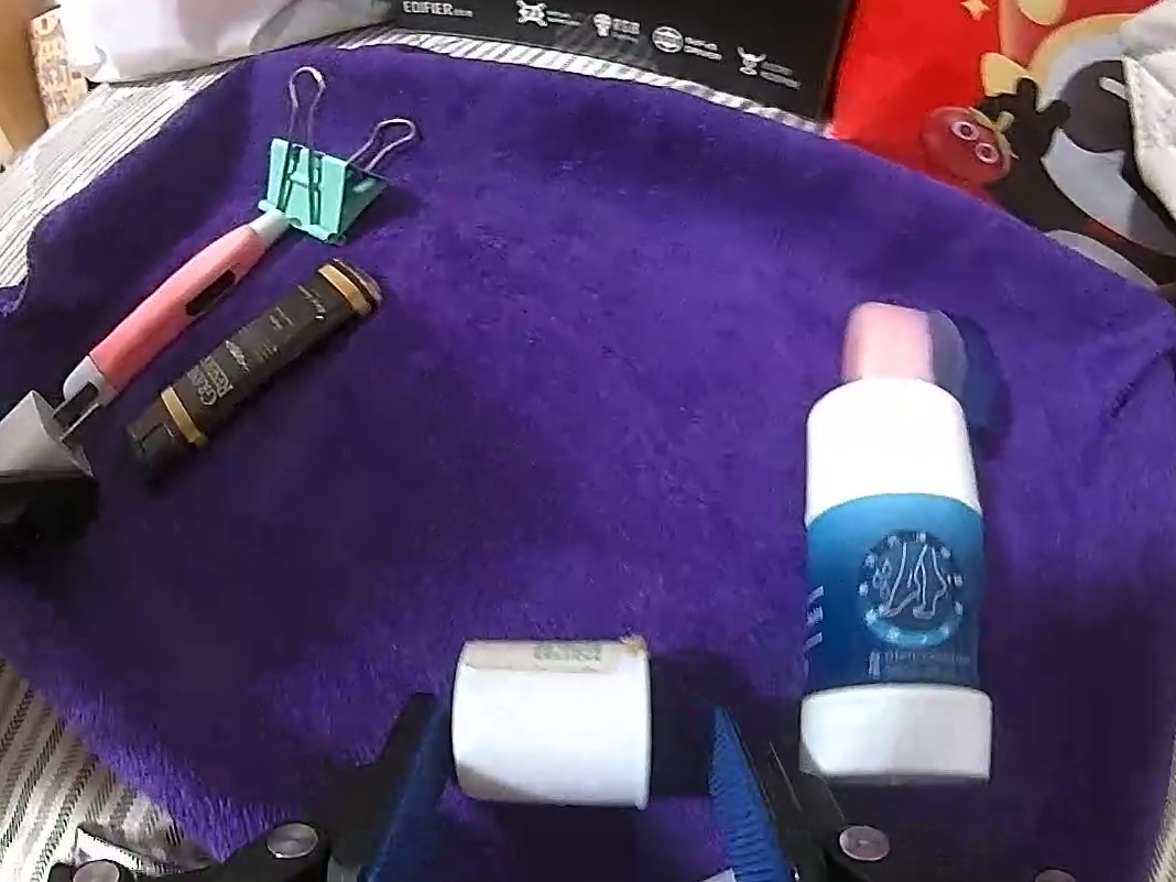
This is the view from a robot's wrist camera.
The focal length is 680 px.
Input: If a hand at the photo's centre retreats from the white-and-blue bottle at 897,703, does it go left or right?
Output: left
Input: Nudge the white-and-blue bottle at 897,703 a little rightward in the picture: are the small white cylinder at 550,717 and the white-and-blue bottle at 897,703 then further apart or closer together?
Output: further apart
